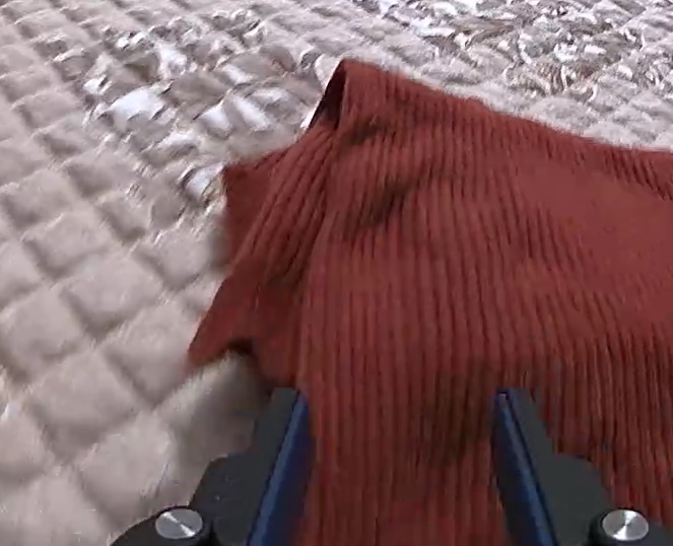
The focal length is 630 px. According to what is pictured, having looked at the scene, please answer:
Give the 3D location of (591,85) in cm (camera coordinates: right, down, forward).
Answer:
(14.4, -10.6, 32.3)

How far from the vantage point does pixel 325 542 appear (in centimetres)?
11.7

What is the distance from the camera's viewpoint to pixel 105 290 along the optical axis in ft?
0.620

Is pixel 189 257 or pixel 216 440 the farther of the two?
pixel 189 257

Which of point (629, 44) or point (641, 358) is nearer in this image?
point (641, 358)

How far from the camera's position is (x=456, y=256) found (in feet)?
0.536

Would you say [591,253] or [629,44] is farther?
[629,44]

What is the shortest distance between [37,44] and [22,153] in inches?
3.73

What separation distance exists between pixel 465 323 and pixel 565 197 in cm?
7.5

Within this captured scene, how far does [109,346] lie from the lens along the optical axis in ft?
0.576

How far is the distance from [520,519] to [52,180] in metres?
0.203

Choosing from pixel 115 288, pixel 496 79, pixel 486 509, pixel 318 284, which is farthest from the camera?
pixel 496 79

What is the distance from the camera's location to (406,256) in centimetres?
16.2

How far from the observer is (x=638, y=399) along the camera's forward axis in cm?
13.9

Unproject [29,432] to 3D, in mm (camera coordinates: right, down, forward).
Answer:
(-84, 44, 152)

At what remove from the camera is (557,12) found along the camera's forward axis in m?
0.386

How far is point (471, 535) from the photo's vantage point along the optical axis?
0.120m

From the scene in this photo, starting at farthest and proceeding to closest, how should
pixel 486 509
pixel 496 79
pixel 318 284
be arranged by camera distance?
1. pixel 496 79
2. pixel 318 284
3. pixel 486 509

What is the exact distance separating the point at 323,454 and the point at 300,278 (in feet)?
0.169

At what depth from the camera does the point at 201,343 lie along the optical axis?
0.166 meters

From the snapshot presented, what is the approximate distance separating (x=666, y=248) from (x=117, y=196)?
192 mm

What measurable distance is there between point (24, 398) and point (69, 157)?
107 millimetres

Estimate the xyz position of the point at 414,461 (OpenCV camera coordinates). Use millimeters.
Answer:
(16, 40, 129)
